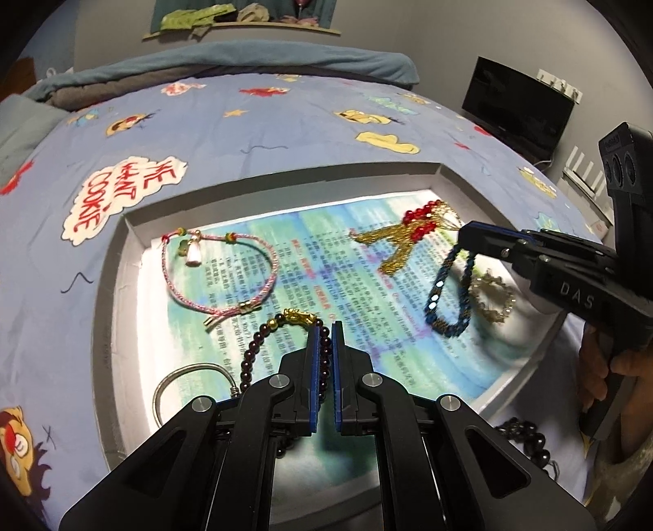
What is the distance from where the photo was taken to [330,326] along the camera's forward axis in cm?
13.8

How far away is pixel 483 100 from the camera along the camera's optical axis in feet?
3.63

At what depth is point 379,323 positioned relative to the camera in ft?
0.47

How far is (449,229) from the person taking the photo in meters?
0.21

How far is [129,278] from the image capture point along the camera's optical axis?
12.7 cm

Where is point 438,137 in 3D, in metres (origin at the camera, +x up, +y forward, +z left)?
(0.276, 0.434, -0.232)

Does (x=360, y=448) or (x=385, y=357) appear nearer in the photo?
(x=360, y=448)

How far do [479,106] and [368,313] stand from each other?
5.796 ft

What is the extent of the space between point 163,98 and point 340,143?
534 millimetres

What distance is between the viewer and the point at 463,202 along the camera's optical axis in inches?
8.63

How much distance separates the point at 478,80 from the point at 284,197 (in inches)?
70.28

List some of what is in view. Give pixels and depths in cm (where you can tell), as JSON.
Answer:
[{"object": "pale sparkly bracelet", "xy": [494, 298]}, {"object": "blue bead bracelet", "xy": [445, 294]}, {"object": "grey tray", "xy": [123, 286], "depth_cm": 11.7}, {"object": "dark red bead bracelet", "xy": [253, 355]}, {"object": "pink cord bracelet", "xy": [220, 278]}, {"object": "printed paper liner", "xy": [327, 262], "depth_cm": 16.8}]

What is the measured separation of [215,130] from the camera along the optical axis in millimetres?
304

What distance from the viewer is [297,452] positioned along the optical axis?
0.09 metres

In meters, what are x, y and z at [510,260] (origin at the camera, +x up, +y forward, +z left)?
(0.006, 0.125, -0.113)

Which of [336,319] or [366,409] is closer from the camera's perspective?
[366,409]

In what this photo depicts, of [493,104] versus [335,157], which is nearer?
[335,157]

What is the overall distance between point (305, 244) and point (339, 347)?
9.5 centimetres
